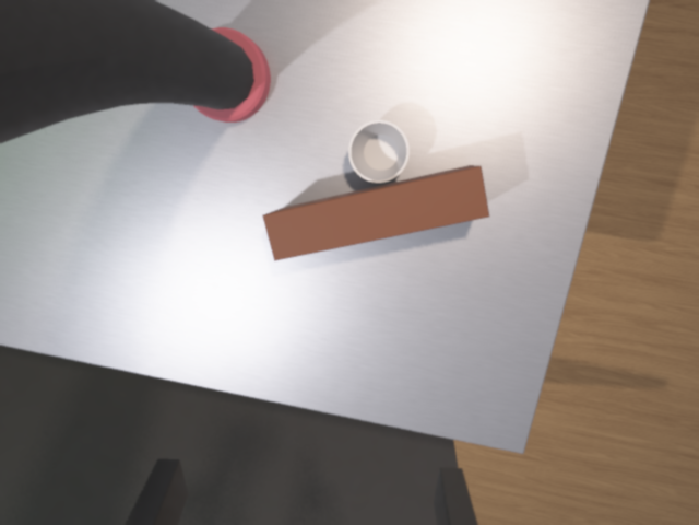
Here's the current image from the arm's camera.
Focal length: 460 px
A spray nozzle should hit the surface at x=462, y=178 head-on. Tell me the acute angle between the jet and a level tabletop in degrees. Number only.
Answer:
90
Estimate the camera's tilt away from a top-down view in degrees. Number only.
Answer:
14
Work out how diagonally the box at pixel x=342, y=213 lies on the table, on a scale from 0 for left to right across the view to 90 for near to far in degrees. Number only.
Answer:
13
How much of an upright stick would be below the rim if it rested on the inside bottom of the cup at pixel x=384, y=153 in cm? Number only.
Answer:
4
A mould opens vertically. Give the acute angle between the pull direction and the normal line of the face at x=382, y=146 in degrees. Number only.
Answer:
0
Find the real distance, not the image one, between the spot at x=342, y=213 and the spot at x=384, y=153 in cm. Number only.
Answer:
10
